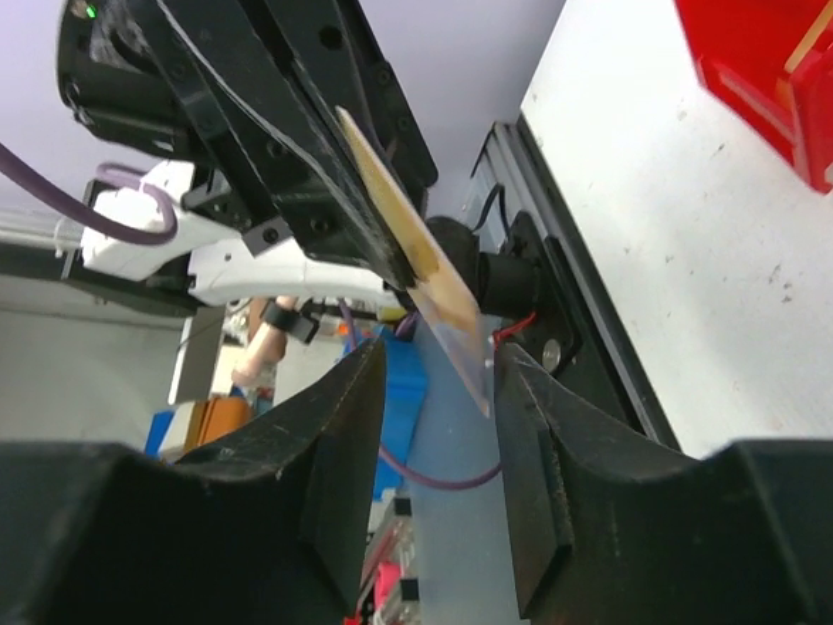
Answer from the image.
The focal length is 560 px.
Exercise: find the lateral displacement from the fingertips to the red bin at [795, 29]. A rough figure will do.
=> 0.20 metres right
how far do the fingers have to go forward to get to the red bin
A rough figure will do.
=> 0.22 metres
Find the depth of the gold credit card. A rough figure will do.
=> 0.15 metres
